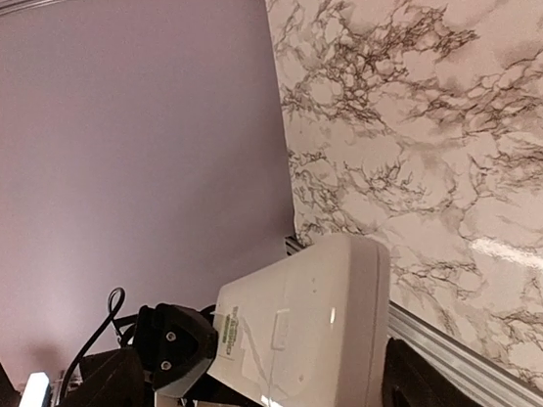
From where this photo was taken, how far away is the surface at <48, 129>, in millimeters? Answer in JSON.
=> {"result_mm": 668}
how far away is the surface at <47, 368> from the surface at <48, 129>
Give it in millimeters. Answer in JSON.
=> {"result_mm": 669}
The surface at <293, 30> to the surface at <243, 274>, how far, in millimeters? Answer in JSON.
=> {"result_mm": 632}
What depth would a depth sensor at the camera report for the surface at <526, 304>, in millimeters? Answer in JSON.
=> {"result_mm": 287}
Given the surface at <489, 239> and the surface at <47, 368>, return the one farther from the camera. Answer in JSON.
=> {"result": "surface at <47, 368>"}
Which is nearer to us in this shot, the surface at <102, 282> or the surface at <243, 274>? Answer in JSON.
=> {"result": "surface at <102, 282>"}
